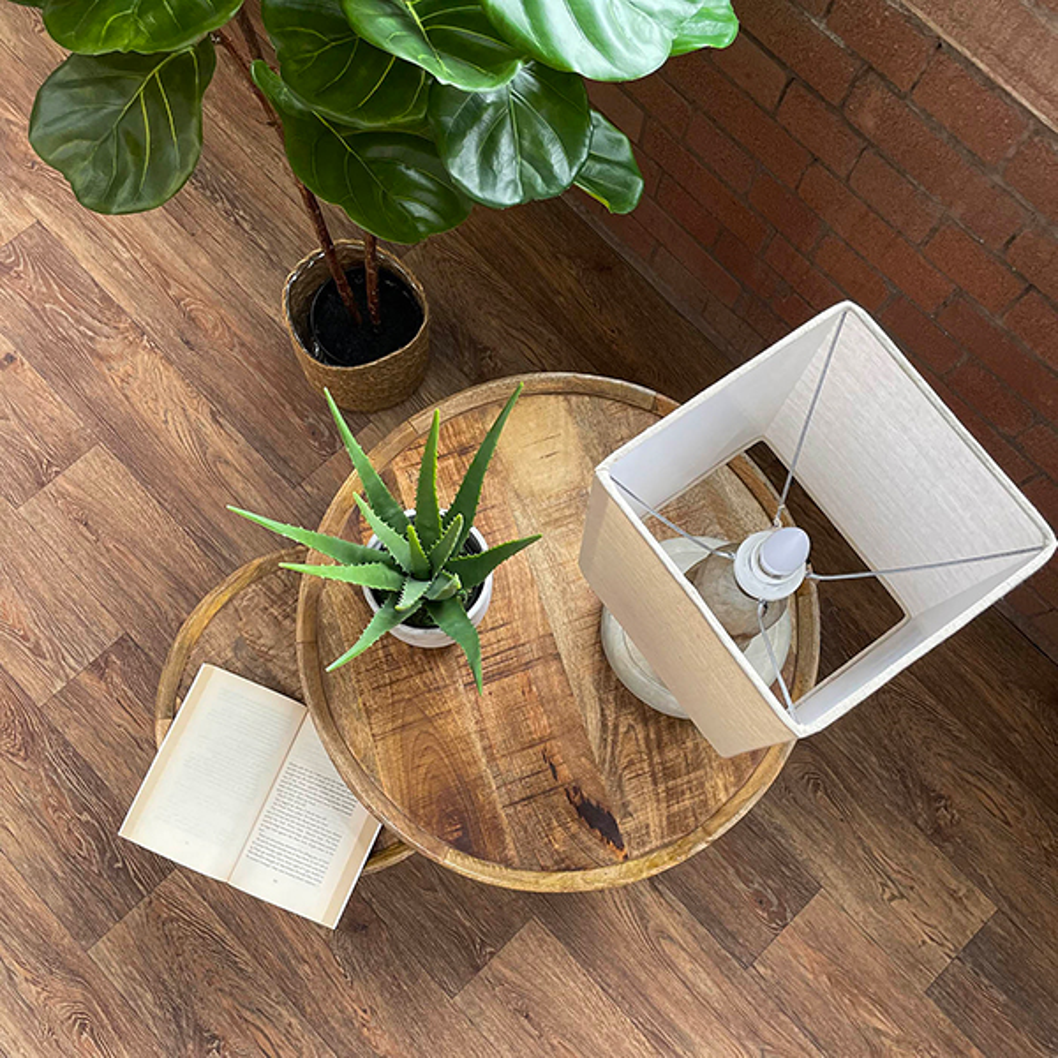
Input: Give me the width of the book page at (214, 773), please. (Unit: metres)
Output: Just about 0.12 m.
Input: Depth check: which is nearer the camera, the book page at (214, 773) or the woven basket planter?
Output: That would be the book page.
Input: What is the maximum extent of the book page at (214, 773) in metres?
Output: It's about 0.20 m long.
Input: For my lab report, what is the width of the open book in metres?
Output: Maybe 0.27 m.
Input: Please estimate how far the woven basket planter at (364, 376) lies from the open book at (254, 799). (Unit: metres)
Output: They're about 0.56 m apart.
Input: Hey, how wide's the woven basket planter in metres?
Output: I'd say 0.21 m.
